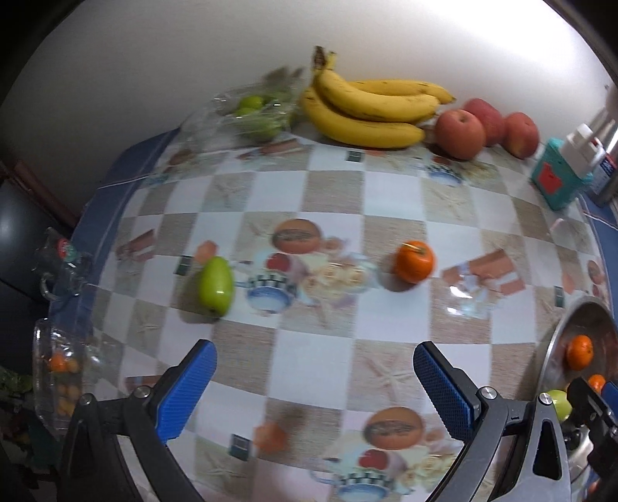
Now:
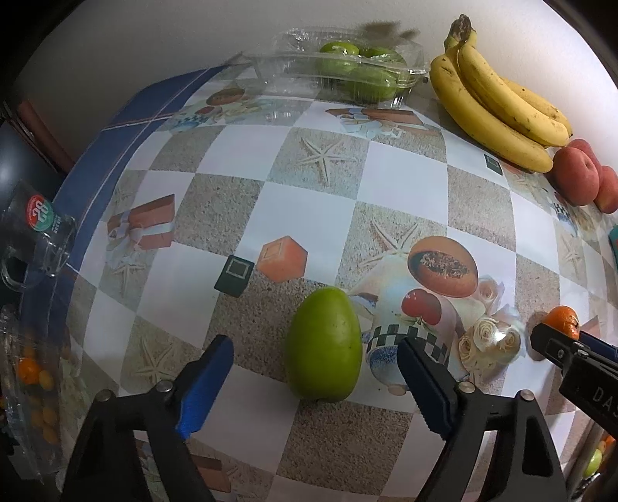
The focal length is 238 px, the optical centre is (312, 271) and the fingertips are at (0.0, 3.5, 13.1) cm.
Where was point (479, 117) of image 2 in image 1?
[335, 124]
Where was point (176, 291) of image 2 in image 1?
[157, 280]
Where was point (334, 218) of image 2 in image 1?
[231, 225]
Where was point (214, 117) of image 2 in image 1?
[173, 175]
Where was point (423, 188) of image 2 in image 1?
[285, 193]
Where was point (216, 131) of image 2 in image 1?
[174, 185]
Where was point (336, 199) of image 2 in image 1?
[233, 213]
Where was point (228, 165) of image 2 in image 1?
[180, 206]
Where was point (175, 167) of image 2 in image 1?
[152, 212]
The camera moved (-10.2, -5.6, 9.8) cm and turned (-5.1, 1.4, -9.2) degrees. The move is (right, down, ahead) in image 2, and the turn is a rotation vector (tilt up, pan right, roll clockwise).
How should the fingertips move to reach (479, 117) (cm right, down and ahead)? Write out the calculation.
Match in image 1: (335, 124)
Lens distortion: too large to triangulate
Depth by eye ≈ 14.7 cm
Right of the camera ≈ 15.7 cm
Down from the camera ≈ -14.6 cm
Offset = (right, down, depth) - fingertips = (15.7, -14.6, 14.7) - (0.0, 3.5, 13.1) = (15.7, -18.1, 1.6) cm
Would closing now pinch that exact spot? no
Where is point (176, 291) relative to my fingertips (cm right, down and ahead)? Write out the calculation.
Match in image 1: (157, 280)
Lens distortion: too large to triangulate
Depth by eye ≈ 14.4 cm
Right of the camera ≈ -9.4 cm
Down from the camera ≈ 1.3 cm
Offset = (right, down, depth) - fingertips = (-9.4, 1.3, 14.4) - (0.0, 3.5, 13.1) = (-9.4, -2.2, 1.3) cm
Would closing now pinch that exact spot? no
